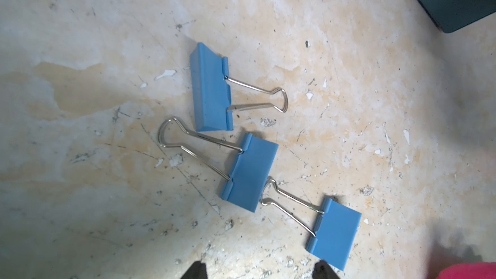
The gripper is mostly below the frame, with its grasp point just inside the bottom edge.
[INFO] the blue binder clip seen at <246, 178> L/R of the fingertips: Left
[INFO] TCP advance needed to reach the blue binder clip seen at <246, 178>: 6cm
